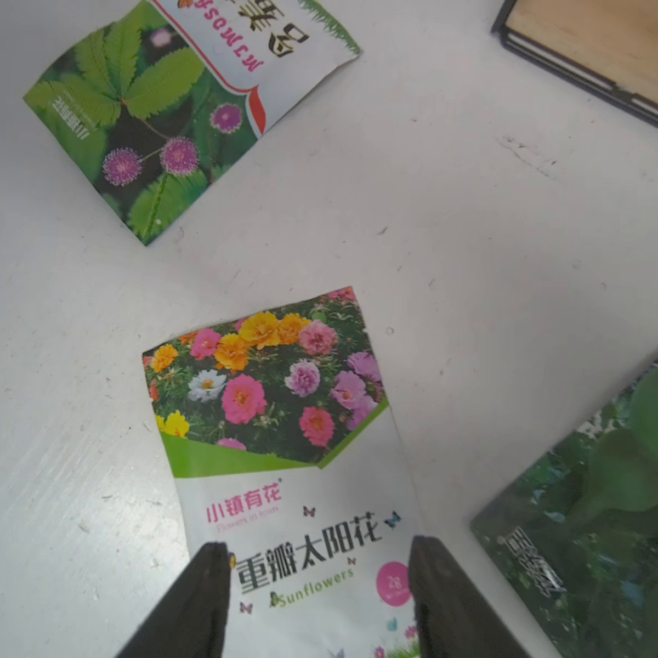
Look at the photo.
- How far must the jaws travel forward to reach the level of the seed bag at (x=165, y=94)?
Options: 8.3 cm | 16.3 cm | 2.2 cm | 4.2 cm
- 16.3 cm
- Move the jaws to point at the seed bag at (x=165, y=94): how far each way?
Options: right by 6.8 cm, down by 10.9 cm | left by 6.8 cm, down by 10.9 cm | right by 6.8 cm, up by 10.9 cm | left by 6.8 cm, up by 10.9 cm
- left by 6.8 cm, up by 10.9 cm
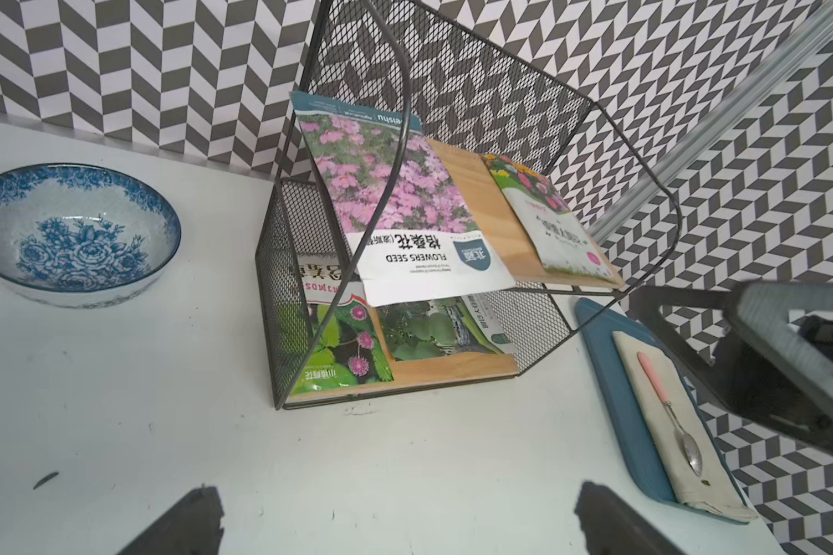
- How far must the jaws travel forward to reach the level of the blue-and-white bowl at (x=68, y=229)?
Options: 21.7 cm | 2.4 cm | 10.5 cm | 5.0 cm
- 21.7 cm
